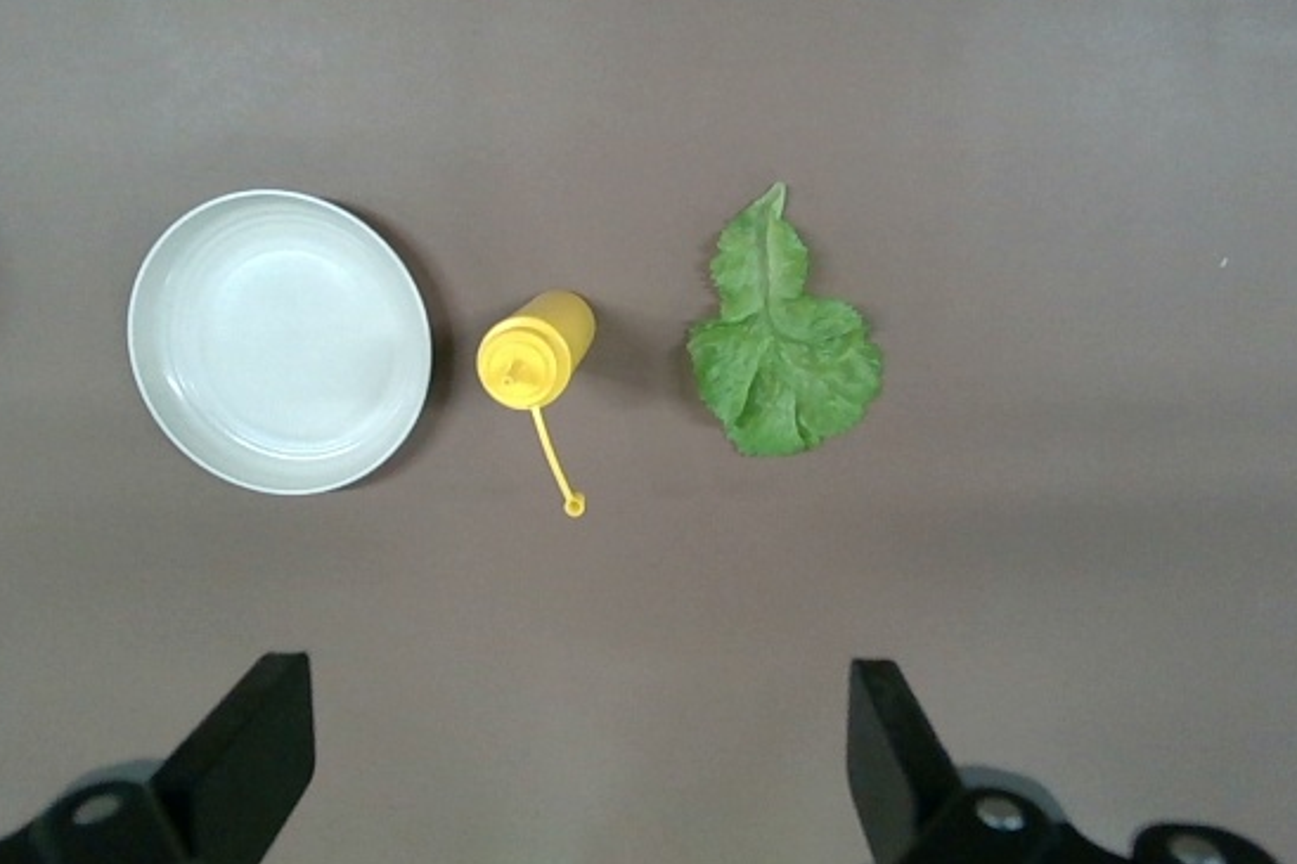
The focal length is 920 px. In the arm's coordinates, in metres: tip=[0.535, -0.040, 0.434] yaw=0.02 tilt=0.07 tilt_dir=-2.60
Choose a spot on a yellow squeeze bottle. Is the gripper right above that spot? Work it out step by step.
Yellow squeeze bottle: pixel (531, 356)
Spot straight below the gripper: (665, 338)
Offset right in the image ≈ -0.060 m
Offset up in the image ≈ 0.013 m
Image right, in the arm's axes = (cos(yaw), sin(yaw)) = (cos(0.02), sin(0.02)) = (1.000, 0.020)
Image up, in the arm's axes = (-sin(yaw), cos(yaw)) = (-0.020, 1.000)
Move = offset right × image right + offset up × image up = -0.060 × (1.000, 0.020) + 0.013 × (-0.020, 1.000) = (-0.060, 0.012) m
New position = tip + move = (0.535, -0.040) + (-0.060, 0.012) = (0.475, -0.028) m
Length of the move = √((-0.060)² + 0.012²) = 0.061 m
Lined up (within 0.02 m)? 0.061 ≥ 0.02, so no
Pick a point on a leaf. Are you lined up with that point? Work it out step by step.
Leaf: pixel (789, 360)
Spot straight below the gripper: (665, 338)
Offset right in the image ≈ 0.079 m
Offset up in the image ≈ -0.012 m
Image right, in the arm's axes = (cos(yaw), sin(yaw)) = (cos(0.02), sin(0.02)) = (1.000, 0.020)
Image up, in the arm's axes = (-sin(yaw), cos(yaw)) = (-0.020, 1.000)
Move = offset right × image right + offset up × image up = 0.079 × (1.000, 0.020) + (-0.012) × (-0.020, 1.000) = (0.079, -0.010) m
New position = tip + move = (0.535, -0.040) + (0.079, -0.010) = (0.614, -0.050) m
Length of the move = √(0.079² + (-0.010)²) = 0.080 m
Lined up (within 0.02 m)? 0.080 ≥ 0.02, so no
